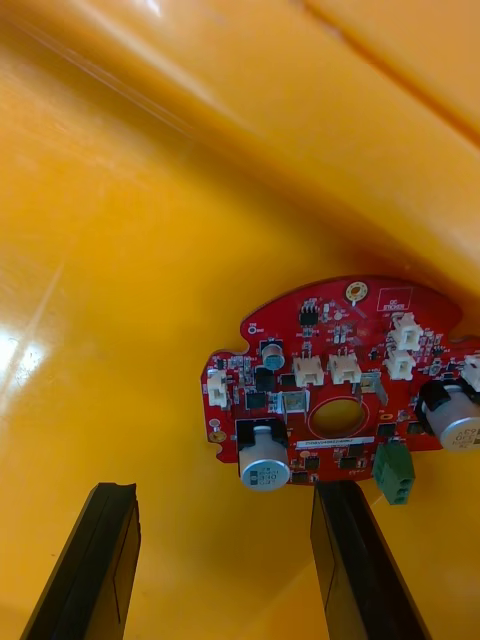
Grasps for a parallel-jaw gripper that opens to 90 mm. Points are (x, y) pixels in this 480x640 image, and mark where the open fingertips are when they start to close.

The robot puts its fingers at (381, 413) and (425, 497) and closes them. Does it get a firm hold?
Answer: No

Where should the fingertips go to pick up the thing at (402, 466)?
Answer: [[350, 461], [428, 468]]

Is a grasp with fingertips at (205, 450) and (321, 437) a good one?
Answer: Yes

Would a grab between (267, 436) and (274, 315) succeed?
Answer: No

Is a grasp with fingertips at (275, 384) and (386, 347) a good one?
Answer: No

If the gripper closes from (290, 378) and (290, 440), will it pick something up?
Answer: No

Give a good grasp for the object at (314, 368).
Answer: [[321, 400], [326, 327]]

